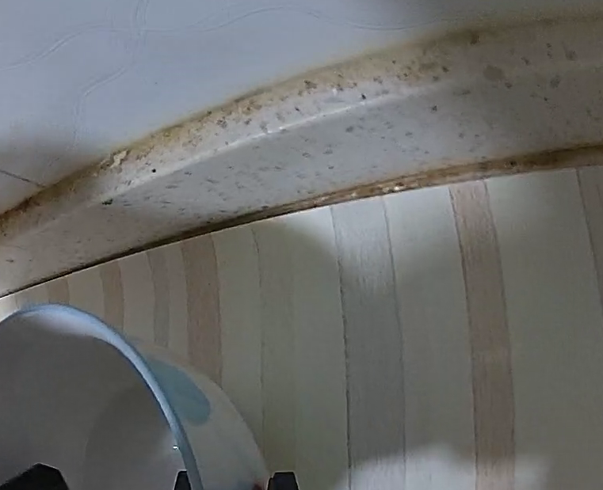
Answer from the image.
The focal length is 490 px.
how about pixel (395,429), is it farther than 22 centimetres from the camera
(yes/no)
No.
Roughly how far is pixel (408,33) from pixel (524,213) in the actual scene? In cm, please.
5.9
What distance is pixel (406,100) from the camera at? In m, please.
0.116
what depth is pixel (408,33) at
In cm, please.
10.9
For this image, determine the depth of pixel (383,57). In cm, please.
11.5
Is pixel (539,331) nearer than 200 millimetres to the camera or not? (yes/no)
Yes.
